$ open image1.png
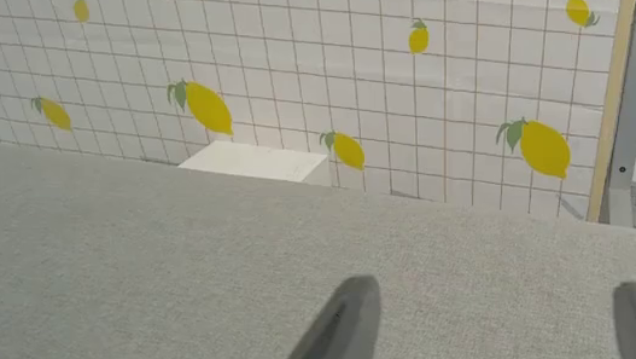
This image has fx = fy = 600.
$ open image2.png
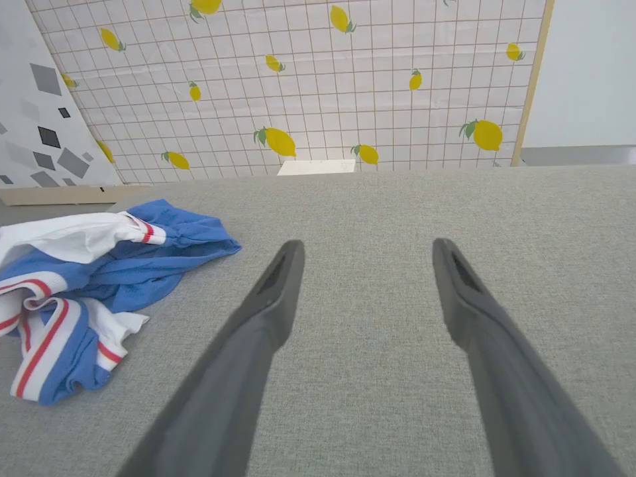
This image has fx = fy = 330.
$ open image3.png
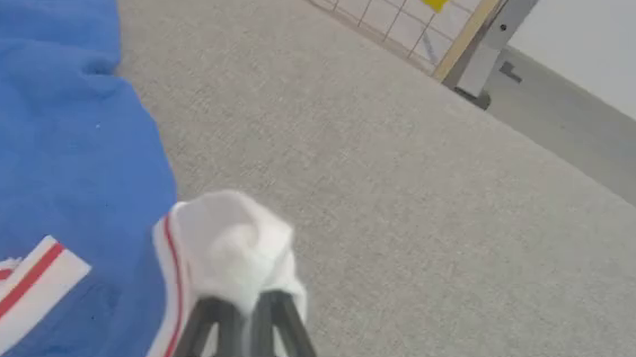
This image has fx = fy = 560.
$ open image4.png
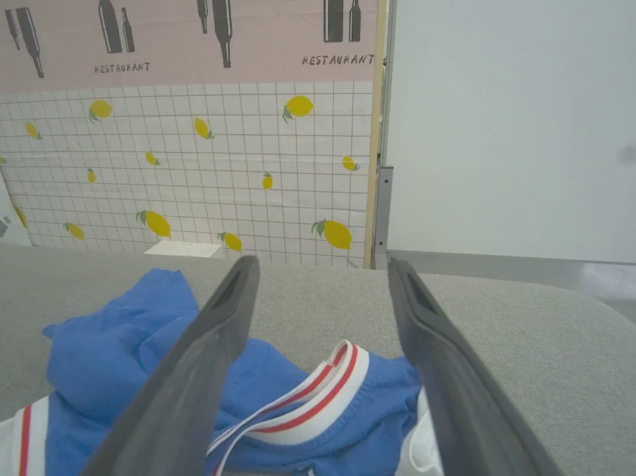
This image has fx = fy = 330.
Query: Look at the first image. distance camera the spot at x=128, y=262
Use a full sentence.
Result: The photo places the spot at x=128, y=262 at a depth of 16.3 inches.
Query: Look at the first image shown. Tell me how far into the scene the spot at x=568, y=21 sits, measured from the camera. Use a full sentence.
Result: The spot at x=568, y=21 appears at a camera distance of 31.3 inches.
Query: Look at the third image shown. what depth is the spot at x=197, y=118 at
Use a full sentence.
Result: The z-distance from the camera to the spot at x=197, y=118 is 12.6 inches.
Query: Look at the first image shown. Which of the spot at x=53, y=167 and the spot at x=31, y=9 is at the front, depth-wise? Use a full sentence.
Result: Weighing the spot at x=53, y=167 against the spot at x=31, y=9 for camera distance, the nearer is the spot at x=53, y=167.
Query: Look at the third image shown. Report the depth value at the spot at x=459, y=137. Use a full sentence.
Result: The spot at x=459, y=137 appears at a camera distance of 16.0 inches.
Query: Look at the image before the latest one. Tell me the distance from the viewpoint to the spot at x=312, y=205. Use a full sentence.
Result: As far as I can tell, the spot at x=312, y=205 is 12.2 inches from the camera.
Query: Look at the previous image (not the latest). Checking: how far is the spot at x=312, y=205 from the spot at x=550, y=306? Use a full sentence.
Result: In the real scene, the spot at x=312, y=205 and the spot at x=550, y=306 are separated by 5.7 inches, point to point.
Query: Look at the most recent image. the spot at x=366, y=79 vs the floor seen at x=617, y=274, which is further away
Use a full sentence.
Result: Of the pair the spot at x=366, y=79 and the floor seen at x=617, y=274, the one farther out is the floor seen at x=617, y=274.
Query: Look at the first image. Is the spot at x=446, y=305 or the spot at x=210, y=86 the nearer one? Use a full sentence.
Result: Of the two, the spot at x=446, y=305 and the spot at x=210, y=86, the one nearest the camera is the spot at x=446, y=305.
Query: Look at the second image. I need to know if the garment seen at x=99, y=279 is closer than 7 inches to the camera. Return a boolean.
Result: false
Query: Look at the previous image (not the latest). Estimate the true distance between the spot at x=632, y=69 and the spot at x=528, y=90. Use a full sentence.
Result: A straight line from the spot at x=632, y=69 to the spot at x=528, y=90 would be 6.6 inches long.
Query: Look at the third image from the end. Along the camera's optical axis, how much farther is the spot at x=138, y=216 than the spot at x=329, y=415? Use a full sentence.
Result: The offset in depth of the spot at x=138, y=216 relative to the spot at x=329, y=415 is 5.0 inches.
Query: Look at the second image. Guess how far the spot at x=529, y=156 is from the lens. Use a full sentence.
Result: Seen from the camera, the spot at x=529, y=156 lies at a depth of 39.8 inches.
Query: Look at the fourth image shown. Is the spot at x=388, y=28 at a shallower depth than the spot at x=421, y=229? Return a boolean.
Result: true
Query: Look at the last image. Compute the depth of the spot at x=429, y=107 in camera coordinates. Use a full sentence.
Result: The depth of the spot at x=429, y=107 is 37.2 inches.
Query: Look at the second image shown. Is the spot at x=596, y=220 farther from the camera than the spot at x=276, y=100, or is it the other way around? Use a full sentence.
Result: Between the spot at x=596, y=220 and the spot at x=276, y=100, the greater distance from the camera belongs to the spot at x=276, y=100.
